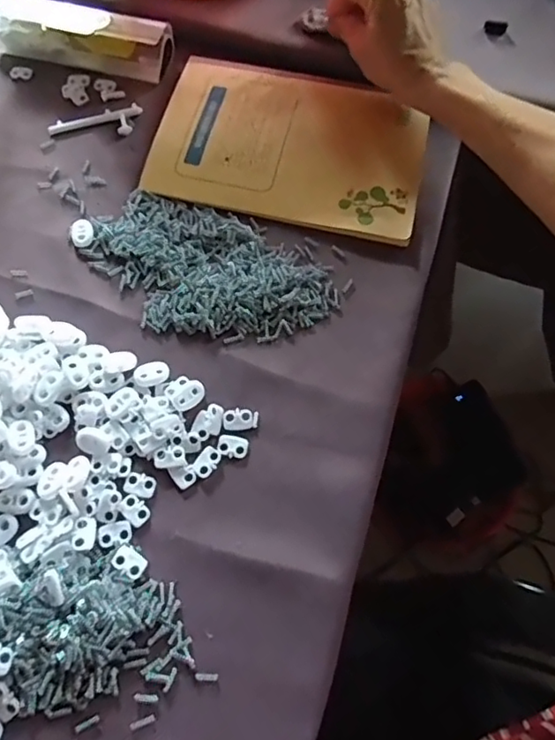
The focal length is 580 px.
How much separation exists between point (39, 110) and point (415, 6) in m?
0.312

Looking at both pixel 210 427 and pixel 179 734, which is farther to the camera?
pixel 210 427

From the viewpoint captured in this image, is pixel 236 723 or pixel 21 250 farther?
pixel 21 250

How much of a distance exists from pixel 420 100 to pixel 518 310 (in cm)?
58.4

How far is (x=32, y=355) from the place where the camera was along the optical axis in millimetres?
373

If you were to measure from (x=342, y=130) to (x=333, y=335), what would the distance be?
0.583 feet

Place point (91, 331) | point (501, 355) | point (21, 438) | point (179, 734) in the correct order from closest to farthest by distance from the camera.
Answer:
point (179, 734) < point (21, 438) < point (91, 331) < point (501, 355)

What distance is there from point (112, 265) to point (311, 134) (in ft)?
0.617

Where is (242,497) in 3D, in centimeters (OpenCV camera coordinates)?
(-2.1, 7.5, 35.3)

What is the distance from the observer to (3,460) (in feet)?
1.129

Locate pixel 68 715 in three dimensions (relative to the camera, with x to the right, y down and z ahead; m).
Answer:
(-0.107, 0.174, 0.312)

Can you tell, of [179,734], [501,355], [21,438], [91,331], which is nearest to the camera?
[179,734]

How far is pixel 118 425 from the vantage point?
36.0 centimetres

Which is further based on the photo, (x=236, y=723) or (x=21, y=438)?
(x=21, y=438)

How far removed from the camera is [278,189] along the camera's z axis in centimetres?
43.0

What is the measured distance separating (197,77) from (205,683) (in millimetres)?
435

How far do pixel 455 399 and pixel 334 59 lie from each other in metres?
0.570

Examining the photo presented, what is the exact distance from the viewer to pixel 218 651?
0.324 m

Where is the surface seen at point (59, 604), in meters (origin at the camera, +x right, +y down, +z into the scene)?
(-0.116, 0.123, 0.319)

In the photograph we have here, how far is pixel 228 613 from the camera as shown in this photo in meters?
0.331

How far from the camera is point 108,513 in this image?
0.345m

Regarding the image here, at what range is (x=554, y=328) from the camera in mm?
907

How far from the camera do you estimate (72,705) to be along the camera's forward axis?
1.021 ft
